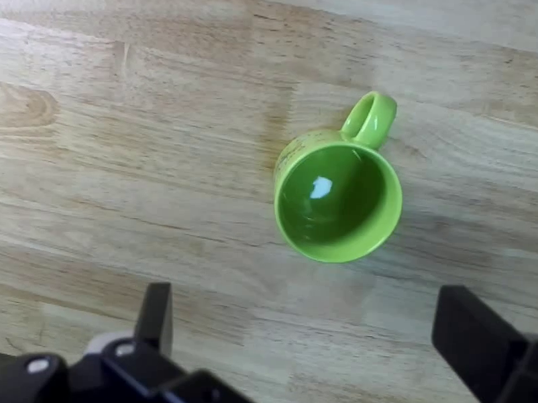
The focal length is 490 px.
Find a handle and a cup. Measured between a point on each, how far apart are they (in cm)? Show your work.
Handle: pixel (364, 129), depth ≈ 33.3 cm
Cup: pixel (337, 190), depth ≈ 42.2 cm
Offset in the image plane ≈ 3.1 cm
Depth offset = 42.2 − 33.3 = 8.9 cm
Distance = √(offset in the image plane² + depth offset²) = √(3.1² + 8.9²) = 9.4 cm
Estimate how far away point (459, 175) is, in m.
0.415
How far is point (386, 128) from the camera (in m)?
0.331
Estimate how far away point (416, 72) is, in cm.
39.2
